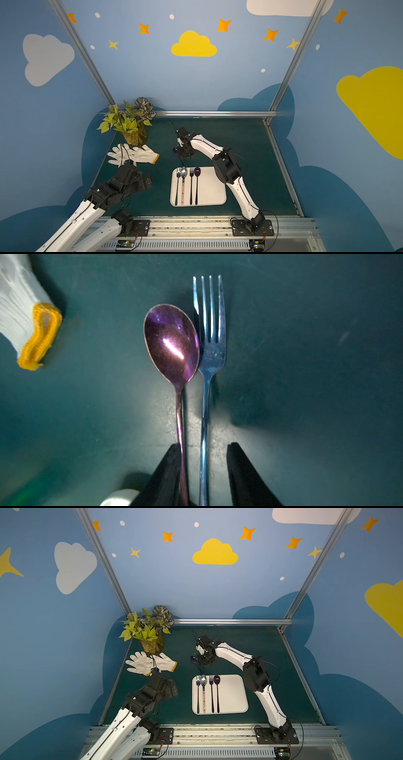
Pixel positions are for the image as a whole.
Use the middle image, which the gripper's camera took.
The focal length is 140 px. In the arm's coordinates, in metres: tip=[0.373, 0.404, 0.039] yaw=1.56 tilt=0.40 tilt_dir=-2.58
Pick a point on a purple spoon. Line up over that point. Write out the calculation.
Purple spoon: at (173, 341)
Going straight down, the gripper lands at: (207, 439)
Error right in the picture ≈ -0.021 m
Error up in the picture ≈ 0.073 m
Picture right, in the arm's axes = (cos(yaw), sin(yaw)) = (cos(1.56), sin(1.56)) = (0.011, 1.000)
Picture up, in the arm's axes = (-sin(yaw), cos(yaw)) = (-1.000, 0.011)
Move = error right · picture right + error up · picture up = -0.021 · (0.011, 1.000) + 0.073 · (-1.000, 0.011) = (-0.073, -0.020) m
New position = tip + move = (0.373, 0.404) + (-0.073, -0.020) = (0.300, 0.384) m
Length of the move = √((-0.073)² + (-0.020)²) = 0.076 m
Lined up before the move (within 0.02 m)? 0.076 ≥ 0.02, so no
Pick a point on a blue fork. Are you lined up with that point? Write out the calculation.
Blue fork: at (210, 349)
Going straight down, the gripper lands at: (207, 439)
Error right in the picture ≈ 0.002 m
Error up in the picture ≈ 0.068 m
Picture right, in the arm's axes = (cos(yaw), sin(yaw)) = (cos(1.56), sin(1.56)) = (0.011, 1.000)
Picture up, in the arm's axes = (-sin(yaw), cos(yaw)) = (-1.000, 0.011)
Move = error right · picture right + error up · picture up = 0.002 · (0.011, 1.000) + 0.068 · (-1.000, 0.011) = (-0.068, 0.003) m
New position = tip + move = (0.373, 0.404) + (-0.068, 0.003) = (0.305, 0.407) m
Length of the move = √((-0.068)² + 0.003²) = 0.068 m
Lined up (within 0.02 m)? 0.068 ≥ 0.02, so no
